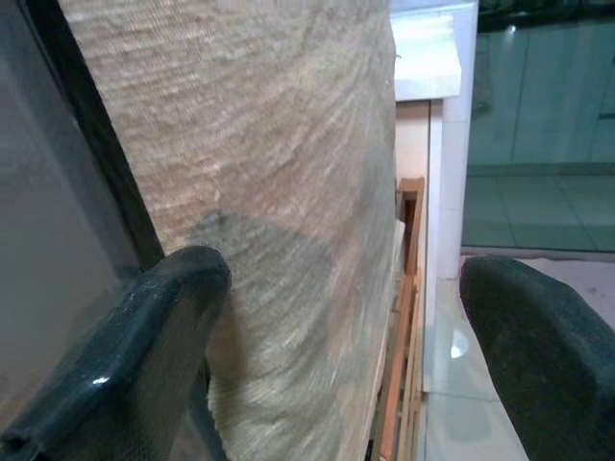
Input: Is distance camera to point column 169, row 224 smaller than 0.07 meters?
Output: no
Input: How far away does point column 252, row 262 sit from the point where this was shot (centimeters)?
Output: 11.0 centimeters
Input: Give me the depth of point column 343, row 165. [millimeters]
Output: 164 millimeters
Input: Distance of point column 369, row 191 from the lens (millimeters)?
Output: 222 millimeters
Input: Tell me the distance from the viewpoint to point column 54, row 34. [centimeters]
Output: 7.5 centimeters
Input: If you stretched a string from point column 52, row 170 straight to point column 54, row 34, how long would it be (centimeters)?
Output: 3.2 centimeters
